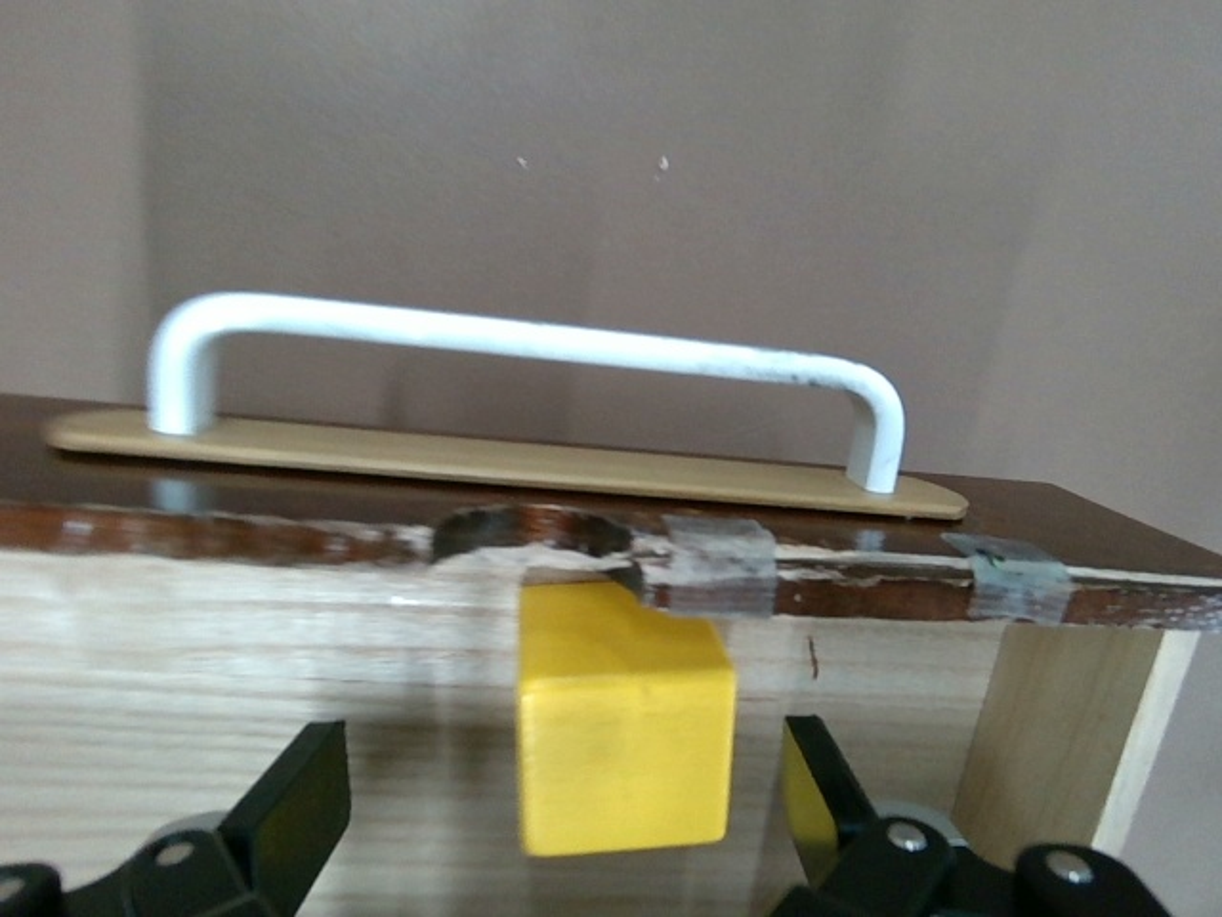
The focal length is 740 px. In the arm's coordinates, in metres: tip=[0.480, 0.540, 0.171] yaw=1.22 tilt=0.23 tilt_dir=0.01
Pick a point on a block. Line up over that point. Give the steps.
Block: at (623, 719)
Spot straight below the gripper: (567, 730)
Offset right in the image: about 0.013 m
Offset up in the image: about 0.003 m
Image right, in the arm's axes = (cos(yaw), sin(yaw)) = (cos(1.22), sin(1.22)) = (0.344, 0.939)
Image up, in the arm's axes = (-sin(yaw), cos(yaw)) = (-0.939, 0.344)
Move = offset right * image right + offset up * image up = 0.013 * (0.344, 0.939) + 0.003 * (-0.939, 0.344) = (0.002, 0.013) m
Goal = tip + move = (0.480, 0.540) + (0.002, 0.013) = (0.482, 0.553) m
Distance to move = sqrt(0.002^2 + 0.013^2) = 0.013 m
Lined up to begin with (within 0.02 m)? 0.013 < 0.02, so yes
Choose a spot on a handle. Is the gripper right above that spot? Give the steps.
Handle: at (518, 342)
Spot straight below the gripper: (567, 730)
Offset right in the image: about -0.008 m
Offset up in the image: about 0.082 m
Image right, in the arm's axes = (cos(yaw), sin(yaw)) = (cos(1.22), sin(1.22)) = (0.344, 0.939)
Image up, in the arm's axes = (-sin(yaw), cos(yaw)) = (-0.939, 0.344)
Move = offset right * image right + offset up * image up = -0.008 * (0.344, 0.939) + 0.082 * (-0.939, 0.344) = (-0.080, 0.021) m
Goal = tip + move = (0.480, 0.540) + (-0.080, 0.021) = (0.400, 0.561) m
Distance to move = sqrt((-0.080)^2 + 0.021^2) = 0.083 m
Lined up (within 0.02 m)? 0.083 >= 0.02, so no
